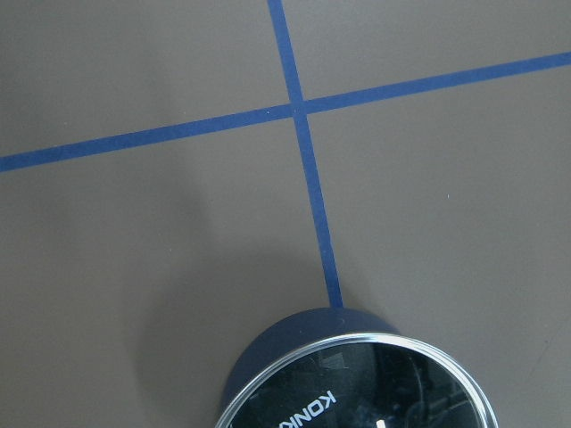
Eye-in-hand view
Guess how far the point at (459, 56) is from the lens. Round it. I'd say 13in.
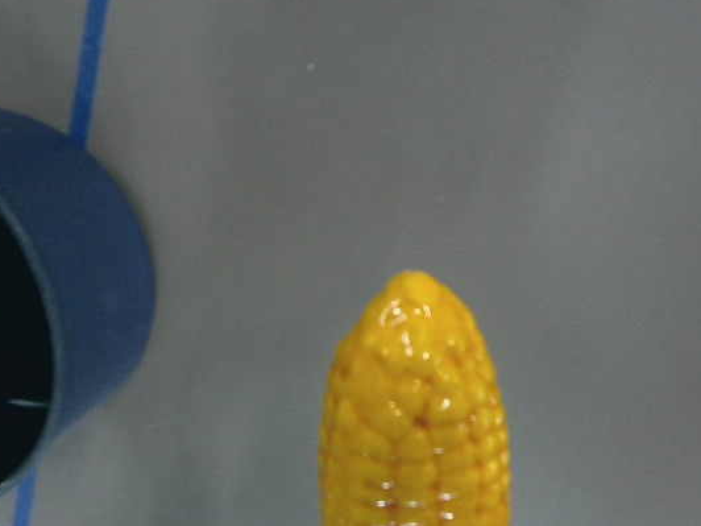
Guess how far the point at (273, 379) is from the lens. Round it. I'd say 12in.
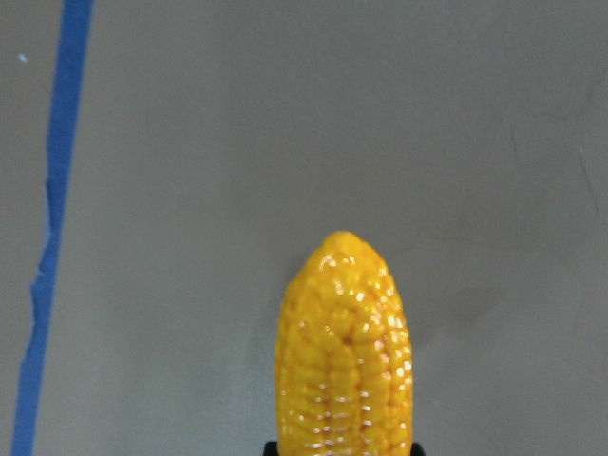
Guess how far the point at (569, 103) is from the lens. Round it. I'd say 6in.
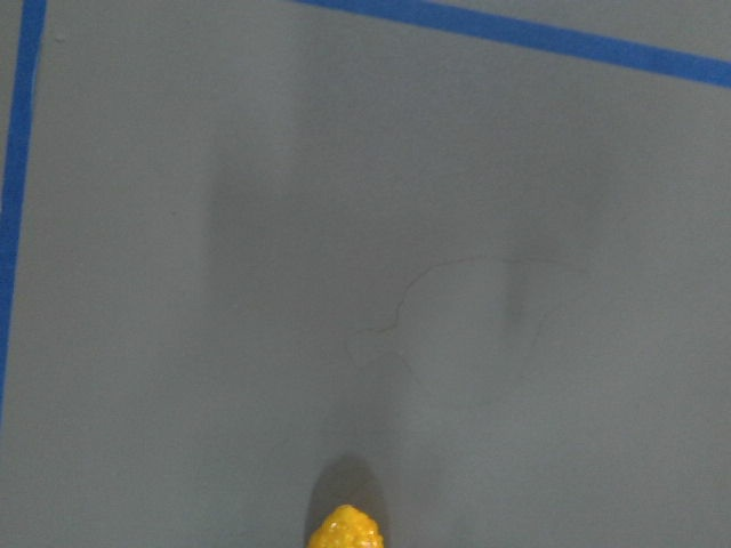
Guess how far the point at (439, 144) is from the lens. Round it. I'd say 9in.
